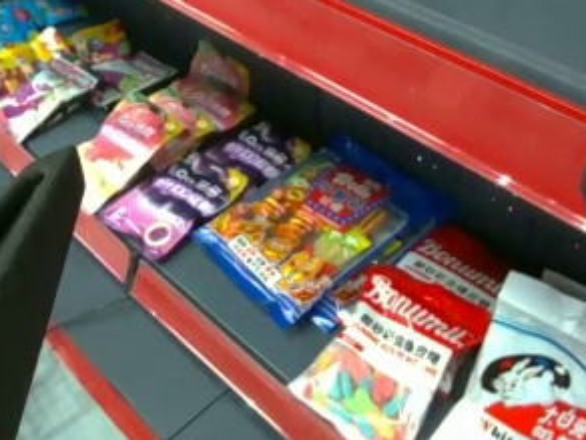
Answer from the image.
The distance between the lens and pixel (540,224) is 706 millimetres.
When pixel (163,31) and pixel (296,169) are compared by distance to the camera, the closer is pixel (296,169).
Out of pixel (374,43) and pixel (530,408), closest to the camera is pixel (374,43).
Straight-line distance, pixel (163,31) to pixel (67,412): 687 millimetres.
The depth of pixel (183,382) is 1101 millimetres.
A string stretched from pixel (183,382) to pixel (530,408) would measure 670 millimetres.
